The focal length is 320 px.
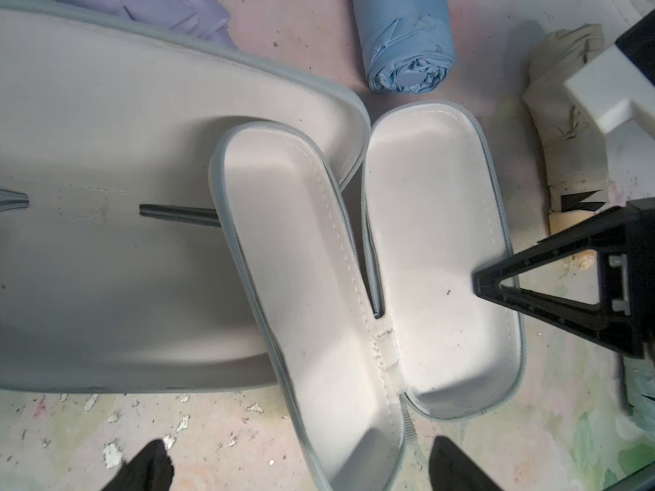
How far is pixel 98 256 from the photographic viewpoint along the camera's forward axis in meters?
0.154

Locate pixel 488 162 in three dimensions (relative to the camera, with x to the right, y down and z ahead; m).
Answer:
(0.091, -0.044, 0.194)

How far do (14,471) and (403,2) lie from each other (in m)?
0.315

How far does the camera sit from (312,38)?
22.1cm

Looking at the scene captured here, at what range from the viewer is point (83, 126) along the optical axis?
0.422ft

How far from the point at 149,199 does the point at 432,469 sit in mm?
165

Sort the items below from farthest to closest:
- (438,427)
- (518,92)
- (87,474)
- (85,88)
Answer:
(518,92), (438,427), (87,474), (85,88)

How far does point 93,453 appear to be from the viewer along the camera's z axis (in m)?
0.149

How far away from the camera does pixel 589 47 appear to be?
26.7cm

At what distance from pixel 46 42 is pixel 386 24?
17.3 cm

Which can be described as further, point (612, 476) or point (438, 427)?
point (612, 476)

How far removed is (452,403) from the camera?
191 millimetres

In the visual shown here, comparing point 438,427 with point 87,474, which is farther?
point 438,427

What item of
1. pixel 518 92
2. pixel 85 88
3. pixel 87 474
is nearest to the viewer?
pixel 85 88

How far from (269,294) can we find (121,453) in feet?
0.391

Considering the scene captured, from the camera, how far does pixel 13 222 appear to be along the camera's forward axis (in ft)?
0.459

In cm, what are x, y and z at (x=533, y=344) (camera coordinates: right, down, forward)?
(17.6, 8.1, 28.9)

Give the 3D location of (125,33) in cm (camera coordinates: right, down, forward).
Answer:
(-7.1, -6.9, 10.9)

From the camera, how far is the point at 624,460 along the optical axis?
0.335 metres

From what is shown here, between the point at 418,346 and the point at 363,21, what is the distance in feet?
0.642

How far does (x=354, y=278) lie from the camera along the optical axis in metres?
0.173

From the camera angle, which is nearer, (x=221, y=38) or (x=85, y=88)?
(x=85, y=88)

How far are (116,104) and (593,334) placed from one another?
231mm
